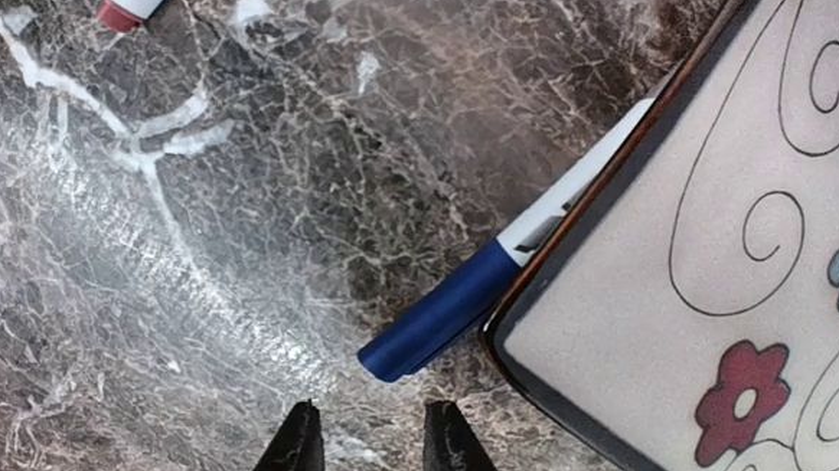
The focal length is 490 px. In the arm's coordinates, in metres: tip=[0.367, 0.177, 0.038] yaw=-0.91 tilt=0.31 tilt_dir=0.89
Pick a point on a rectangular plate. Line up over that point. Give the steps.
Rectangular plate: at (672, 326)
Where the gripper would land: (380, 389)
Gap right in the picture: about 0.069 m
Gap up in the picture: about 0.014 m
Picture right, in the arm's axes = (cos(yaw), sin(yaw)) = (cos(-0.91), sin(-0.91)) = (0.614, -0.790)
Picture up, in the arm's axes = (-sin(yaw), cos(yaw)) = (0.790, 0.614)
Move = gap right * picture right + gap up * picture up = 0.069 * (0.614, -0.790) + 0.014 * (0.790, 0.614) = (0.053, -0.046) m
Target = tip + move = (0.367, 0.177) + (0.053, -0.046) = (0.420, 0.131) m
Distance to move = sqrt(0.053^2 + (-0.046)^2) = 0.070 m
Already lined up (within 0.02 m)? 0.070 >= 0.02, so no
